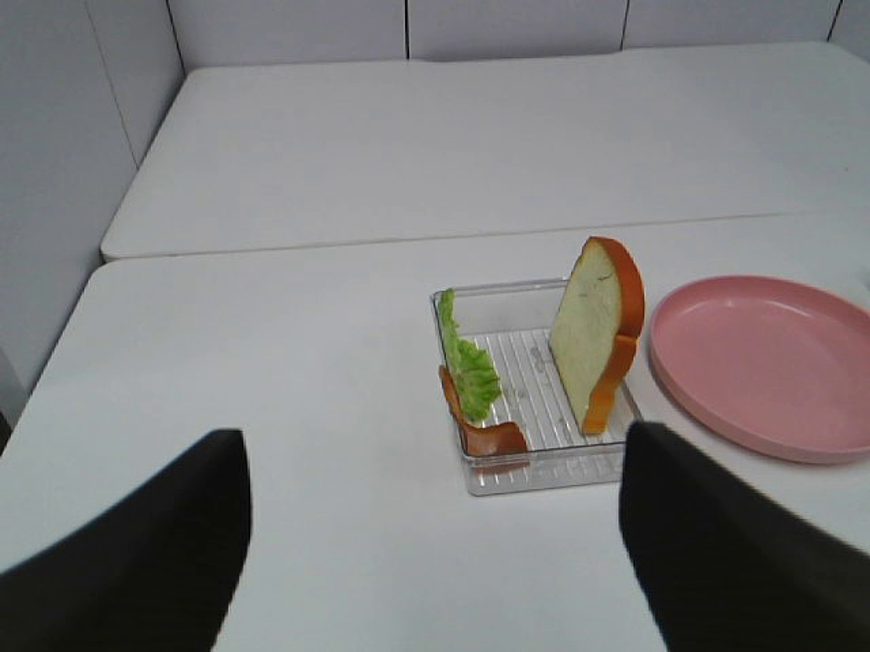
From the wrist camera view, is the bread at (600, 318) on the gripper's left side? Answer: nope
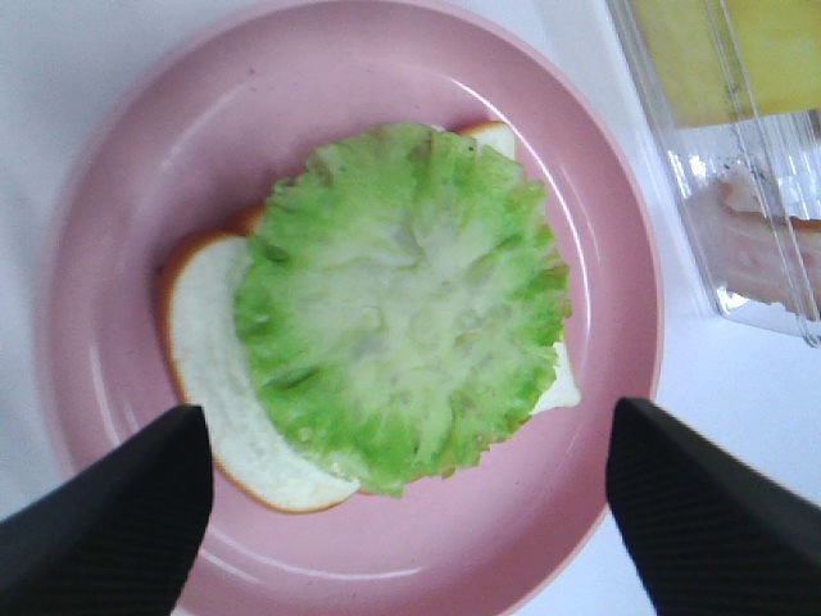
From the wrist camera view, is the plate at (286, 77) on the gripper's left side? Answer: yep
